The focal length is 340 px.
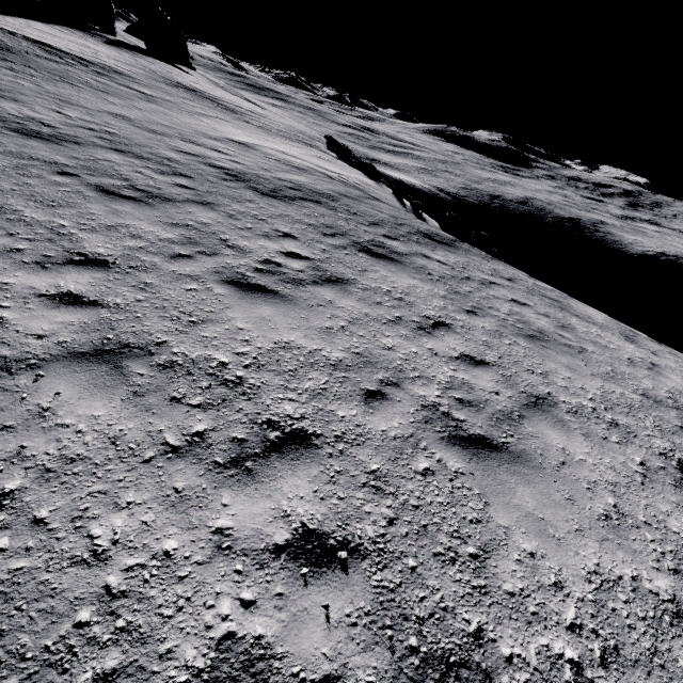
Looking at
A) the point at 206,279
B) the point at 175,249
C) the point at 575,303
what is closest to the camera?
the point at 206,279

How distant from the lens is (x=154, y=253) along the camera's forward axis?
5.70m

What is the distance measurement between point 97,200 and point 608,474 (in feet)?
31.8

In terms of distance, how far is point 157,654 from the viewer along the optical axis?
6.56ft

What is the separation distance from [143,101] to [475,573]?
910 inches

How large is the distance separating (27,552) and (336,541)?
2092 millimetres

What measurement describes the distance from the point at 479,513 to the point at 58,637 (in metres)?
3.31

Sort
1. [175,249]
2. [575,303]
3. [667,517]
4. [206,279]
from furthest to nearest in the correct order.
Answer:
[575,303] → [175,249] → [206,279] → [667,517]

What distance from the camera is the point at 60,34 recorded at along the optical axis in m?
26.3

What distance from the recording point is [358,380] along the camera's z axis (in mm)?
4516

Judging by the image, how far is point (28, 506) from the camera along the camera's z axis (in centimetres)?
240

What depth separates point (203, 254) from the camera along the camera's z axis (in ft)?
20.2

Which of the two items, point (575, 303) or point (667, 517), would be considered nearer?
point (667, 517)

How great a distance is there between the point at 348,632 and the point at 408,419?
2243mm

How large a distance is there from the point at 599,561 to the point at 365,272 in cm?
597

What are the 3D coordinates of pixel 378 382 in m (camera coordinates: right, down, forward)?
(0.50, 0.55, 4.59)

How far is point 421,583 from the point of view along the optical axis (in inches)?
107

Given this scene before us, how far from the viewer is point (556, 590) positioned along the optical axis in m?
2.97

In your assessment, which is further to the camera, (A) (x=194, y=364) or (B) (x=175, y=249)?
(B) (x=175, y=249)

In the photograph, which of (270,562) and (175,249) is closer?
(270,562)

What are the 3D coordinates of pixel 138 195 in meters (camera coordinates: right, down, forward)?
(-4.46, -3.20, 7.50)

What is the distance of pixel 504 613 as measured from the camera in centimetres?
270

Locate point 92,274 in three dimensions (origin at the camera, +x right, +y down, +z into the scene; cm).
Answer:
(-347, -93, 476)
